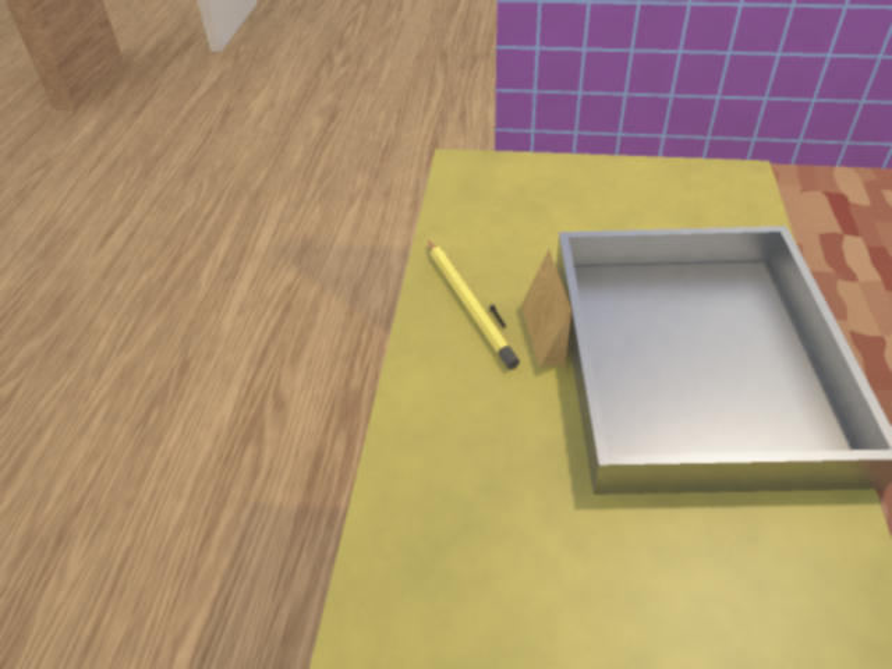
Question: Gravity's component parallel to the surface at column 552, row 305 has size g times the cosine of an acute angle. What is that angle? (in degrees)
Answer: 19 deg

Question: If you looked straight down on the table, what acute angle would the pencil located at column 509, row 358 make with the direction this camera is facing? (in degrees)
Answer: 22 deg

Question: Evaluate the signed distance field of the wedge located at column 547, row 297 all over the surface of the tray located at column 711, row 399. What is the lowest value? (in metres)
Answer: 0.005m

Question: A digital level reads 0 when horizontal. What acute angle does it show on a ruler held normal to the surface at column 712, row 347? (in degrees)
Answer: 90 deg

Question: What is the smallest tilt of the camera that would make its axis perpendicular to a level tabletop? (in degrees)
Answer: 45 deg

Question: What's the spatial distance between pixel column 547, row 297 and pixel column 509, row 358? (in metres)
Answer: 0.048m

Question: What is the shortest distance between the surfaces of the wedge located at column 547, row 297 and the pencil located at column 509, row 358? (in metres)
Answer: 0.013m

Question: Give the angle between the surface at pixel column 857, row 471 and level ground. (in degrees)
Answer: 90 deg

